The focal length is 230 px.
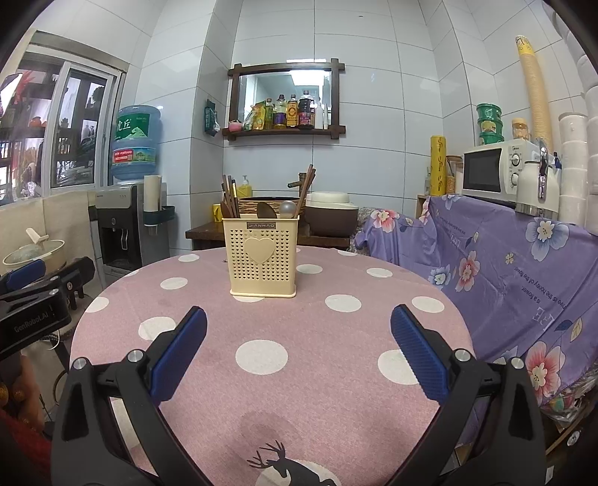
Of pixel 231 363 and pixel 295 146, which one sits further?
pixel 295 146

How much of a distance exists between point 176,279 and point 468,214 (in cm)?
104.4

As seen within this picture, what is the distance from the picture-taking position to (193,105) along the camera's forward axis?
95.7cm

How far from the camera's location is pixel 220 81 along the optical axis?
1.162 meters

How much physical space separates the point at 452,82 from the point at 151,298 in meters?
1.769

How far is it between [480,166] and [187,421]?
48.06 inches

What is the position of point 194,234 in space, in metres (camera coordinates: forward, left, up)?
(1.046, 0.508, 0.034)

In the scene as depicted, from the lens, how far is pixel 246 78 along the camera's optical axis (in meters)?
1.258

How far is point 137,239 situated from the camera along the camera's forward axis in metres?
0.887

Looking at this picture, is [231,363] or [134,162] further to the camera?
[134,162]

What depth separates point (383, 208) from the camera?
1.377 m

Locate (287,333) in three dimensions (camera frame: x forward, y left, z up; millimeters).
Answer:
(328, 16, -138)

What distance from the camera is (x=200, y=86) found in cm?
96.3

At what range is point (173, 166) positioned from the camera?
1043 millimetres

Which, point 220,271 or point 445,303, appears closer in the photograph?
point 445,303

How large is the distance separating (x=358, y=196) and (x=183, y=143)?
1.061m

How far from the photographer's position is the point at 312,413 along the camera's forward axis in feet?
0.605
